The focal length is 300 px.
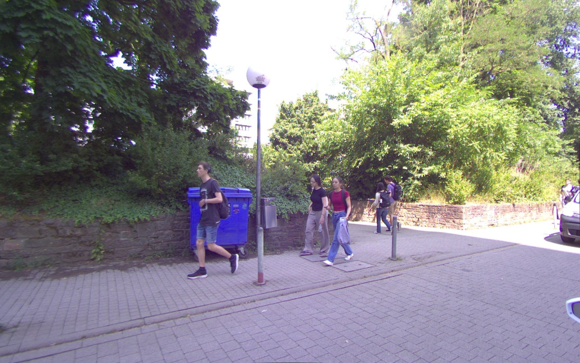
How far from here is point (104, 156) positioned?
6419 millimetres

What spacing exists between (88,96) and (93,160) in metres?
1.79

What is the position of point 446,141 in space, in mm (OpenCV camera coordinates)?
(6748, -1772, 13056)

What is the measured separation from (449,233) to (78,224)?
31.6 feet

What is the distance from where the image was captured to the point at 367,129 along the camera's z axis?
42.6 feet

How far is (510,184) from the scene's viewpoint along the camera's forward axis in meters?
12.7

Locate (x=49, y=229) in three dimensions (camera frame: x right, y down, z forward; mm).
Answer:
(-4317, 784, 5282)

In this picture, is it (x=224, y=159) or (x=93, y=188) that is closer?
(x=93, y=188)

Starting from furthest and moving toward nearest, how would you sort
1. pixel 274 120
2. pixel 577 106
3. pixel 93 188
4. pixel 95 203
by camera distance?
pixel 577 106 > pixel 274 120 > pixel 93 188 > pixel 95 203

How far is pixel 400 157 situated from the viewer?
12.1 m

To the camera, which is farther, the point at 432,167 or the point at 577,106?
the point at 577,106

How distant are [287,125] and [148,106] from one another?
11795 mm

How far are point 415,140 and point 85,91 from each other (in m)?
12.3

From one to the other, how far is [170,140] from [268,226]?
2831 millimetres

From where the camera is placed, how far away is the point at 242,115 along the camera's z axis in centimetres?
1038

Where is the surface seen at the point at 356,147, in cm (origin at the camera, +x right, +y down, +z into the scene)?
(286, -153, 1314)

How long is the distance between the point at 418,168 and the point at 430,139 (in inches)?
50.1

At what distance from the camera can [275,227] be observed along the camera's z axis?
23.0 ft

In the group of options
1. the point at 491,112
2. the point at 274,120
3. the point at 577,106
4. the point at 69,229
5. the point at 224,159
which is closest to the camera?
the point at 69,229

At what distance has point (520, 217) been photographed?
12.7 metres

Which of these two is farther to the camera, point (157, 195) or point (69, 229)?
point (157, 195)

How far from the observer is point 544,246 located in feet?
24.9

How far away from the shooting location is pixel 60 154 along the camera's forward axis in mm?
5726
